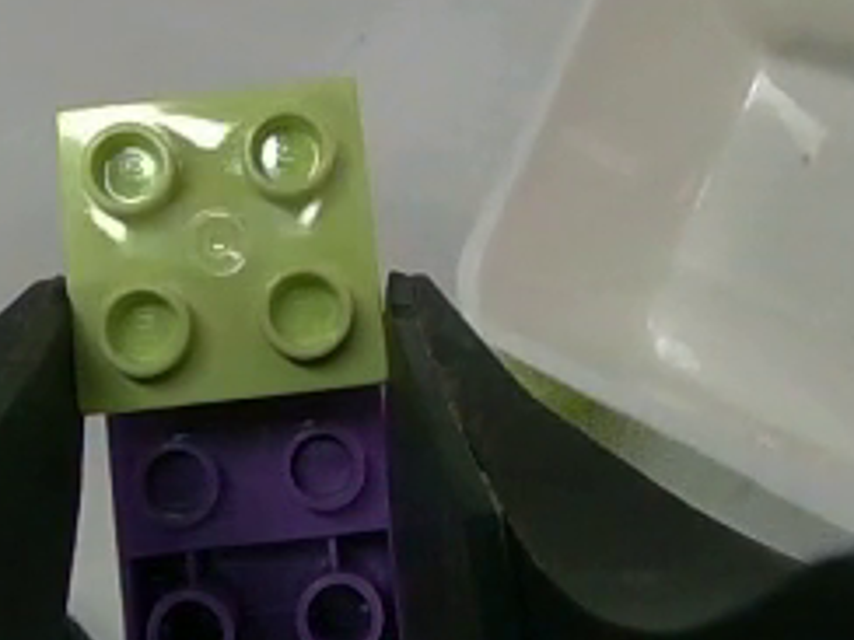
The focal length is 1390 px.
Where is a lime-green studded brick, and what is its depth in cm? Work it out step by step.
Position in the image: (215, 208)
Edge pixels: (67, 265), (373, 229)
Apparent size = sqrt((373 - 67)^2 + (265 - 229)^2) = 308 px
True size ≈ 3.1 cm
Distance = focal length * true size / apparent size = 1390 * 3.1 / 308 = 14.0 cm
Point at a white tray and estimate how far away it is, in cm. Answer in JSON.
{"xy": [852, 187], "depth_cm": 29.0}
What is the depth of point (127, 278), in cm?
13.8
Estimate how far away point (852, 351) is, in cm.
28.0
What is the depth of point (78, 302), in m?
0.138
